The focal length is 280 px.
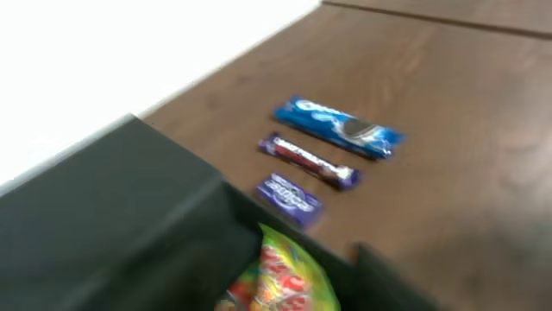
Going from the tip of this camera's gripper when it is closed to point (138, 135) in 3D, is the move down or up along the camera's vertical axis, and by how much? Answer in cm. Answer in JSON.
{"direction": "up", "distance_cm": 5.8}

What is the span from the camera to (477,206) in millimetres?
332

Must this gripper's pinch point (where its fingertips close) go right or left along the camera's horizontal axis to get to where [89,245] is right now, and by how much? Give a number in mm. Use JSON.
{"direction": "left", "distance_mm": 158}

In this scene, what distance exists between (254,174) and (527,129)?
0.414 m

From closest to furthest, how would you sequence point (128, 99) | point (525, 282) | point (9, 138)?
point (525, 282) → point (9, 138) → point (128, 99)

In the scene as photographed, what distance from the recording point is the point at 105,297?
0.212 m

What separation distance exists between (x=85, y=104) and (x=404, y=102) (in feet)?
1.734

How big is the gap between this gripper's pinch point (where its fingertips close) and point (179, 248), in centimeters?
19.2

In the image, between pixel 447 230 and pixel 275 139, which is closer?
pixel 447 230

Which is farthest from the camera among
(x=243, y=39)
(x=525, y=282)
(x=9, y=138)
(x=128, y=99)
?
(x=243, y=39)

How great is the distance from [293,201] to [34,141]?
1.288ft

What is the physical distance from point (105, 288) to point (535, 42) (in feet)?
2.830

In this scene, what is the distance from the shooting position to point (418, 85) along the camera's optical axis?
0.514 meters

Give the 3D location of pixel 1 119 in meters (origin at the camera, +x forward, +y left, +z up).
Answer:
(0.374, 0.373, 0.049)

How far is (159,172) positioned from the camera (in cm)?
28.9

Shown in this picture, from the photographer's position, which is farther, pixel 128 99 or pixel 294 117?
pixel 128 99

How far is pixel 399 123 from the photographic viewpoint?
1.450 feet

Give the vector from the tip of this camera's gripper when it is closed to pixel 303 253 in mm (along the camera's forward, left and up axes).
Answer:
(157, -23, -54)

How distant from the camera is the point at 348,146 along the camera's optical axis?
39.4 cm

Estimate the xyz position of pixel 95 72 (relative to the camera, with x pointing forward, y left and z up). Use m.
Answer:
(0.442, 0.291, 0.133)

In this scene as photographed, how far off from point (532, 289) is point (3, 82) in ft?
2.137

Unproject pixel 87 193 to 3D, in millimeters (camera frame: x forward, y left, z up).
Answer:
(275, 189, -38)

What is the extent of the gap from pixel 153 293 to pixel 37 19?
1.278 feet

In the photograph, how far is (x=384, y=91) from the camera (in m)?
0.508

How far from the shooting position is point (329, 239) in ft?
1.030

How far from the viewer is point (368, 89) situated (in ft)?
1.691
